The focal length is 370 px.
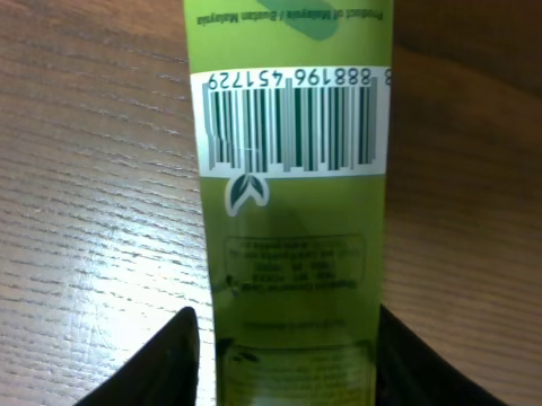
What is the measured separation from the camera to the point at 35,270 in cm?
13.0

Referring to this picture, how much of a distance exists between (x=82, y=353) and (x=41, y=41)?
11.1 cm

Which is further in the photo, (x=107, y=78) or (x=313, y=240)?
(x=107, y=78)

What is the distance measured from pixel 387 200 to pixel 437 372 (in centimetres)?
7.5

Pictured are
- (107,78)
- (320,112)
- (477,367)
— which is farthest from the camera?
(477,367)

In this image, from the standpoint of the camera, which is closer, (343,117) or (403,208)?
(343,117)

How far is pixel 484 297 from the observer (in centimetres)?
13.6

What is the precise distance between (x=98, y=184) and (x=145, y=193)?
0.016 meters

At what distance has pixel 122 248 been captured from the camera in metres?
0.130

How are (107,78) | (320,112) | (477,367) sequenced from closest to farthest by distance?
(320,112) < (107,78) < (477,367)

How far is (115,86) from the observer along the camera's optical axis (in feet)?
0.388

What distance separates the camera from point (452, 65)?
0.391 ft

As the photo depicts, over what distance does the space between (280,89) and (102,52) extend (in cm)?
8.1

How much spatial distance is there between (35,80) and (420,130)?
0.419 feet

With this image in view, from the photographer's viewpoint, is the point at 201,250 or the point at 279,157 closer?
the point at 279,157

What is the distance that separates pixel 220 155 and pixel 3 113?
0.095m

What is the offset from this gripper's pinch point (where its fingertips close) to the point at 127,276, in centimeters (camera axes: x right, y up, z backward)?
(-5.2, 0.8, -3.7)

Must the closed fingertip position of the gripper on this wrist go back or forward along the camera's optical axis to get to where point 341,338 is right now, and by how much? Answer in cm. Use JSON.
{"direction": "back", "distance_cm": 2.4}

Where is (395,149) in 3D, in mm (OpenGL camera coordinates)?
(43, 18, -125)

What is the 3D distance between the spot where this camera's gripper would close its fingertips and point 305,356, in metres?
0.026

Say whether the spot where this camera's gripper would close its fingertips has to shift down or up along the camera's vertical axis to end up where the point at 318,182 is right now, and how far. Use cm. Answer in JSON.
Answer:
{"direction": "up", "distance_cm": 3.8}

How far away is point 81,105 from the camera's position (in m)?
0.119

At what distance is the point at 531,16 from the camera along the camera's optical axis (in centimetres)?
11.7

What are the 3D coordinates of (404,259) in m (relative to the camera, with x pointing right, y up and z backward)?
(0.049, -0.021, -0.133)

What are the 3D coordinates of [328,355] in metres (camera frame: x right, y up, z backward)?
(0.011, -0.030, -0.071)

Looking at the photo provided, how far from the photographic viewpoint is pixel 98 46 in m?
0.116

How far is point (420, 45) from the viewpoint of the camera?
0.386 ft
